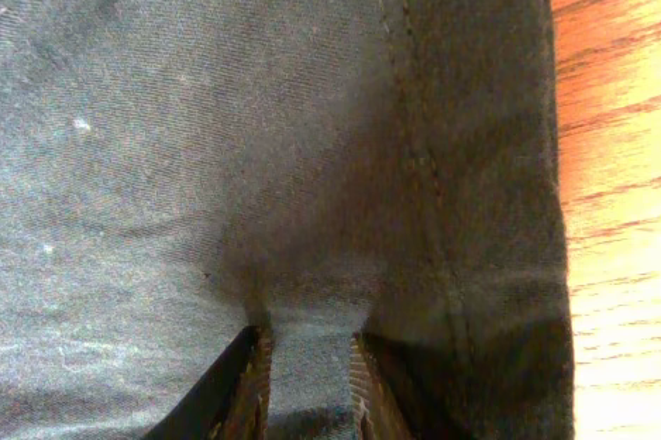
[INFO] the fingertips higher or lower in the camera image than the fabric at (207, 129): lower
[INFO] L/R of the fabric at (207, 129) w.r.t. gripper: left
